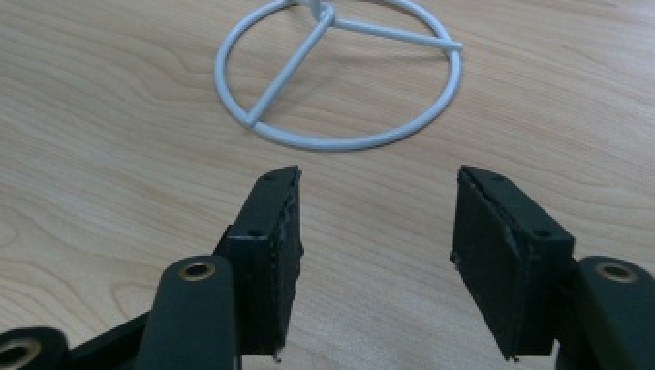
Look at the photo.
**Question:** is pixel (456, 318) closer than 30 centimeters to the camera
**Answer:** Yes

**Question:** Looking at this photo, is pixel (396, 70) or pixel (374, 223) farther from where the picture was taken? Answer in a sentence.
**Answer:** Pixel (396, 70) is the more distant one.

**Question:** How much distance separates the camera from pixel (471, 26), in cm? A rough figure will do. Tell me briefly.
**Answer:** Maybe 25 centimeters.

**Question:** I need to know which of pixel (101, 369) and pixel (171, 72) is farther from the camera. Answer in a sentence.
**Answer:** The farther one is pixel (171, 72).

